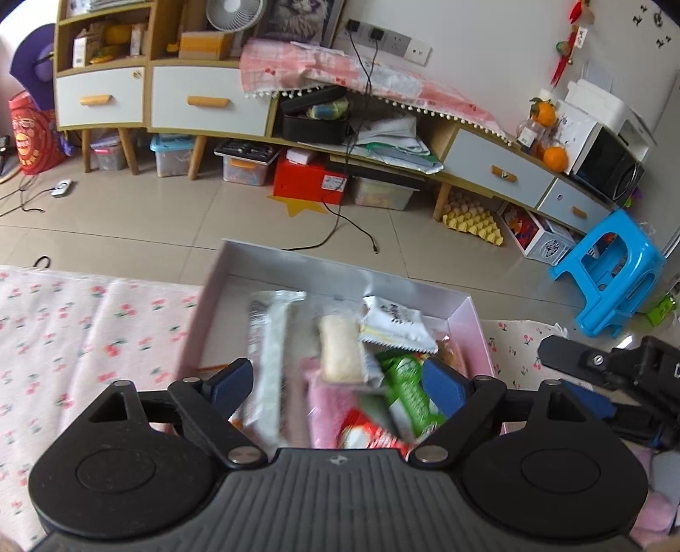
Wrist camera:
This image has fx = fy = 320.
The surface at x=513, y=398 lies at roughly 3 inches from the camera.
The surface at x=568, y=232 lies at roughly 45 inches from the camera.
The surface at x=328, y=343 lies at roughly 9 inches from the camera.
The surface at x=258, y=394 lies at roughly 8 inches from the camera.
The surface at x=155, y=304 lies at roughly 10 inches from the camera.
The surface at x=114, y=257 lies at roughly 26 inches from the camera.
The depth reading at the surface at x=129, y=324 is 9 inches.
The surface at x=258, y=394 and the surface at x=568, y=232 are 58 inches apart.
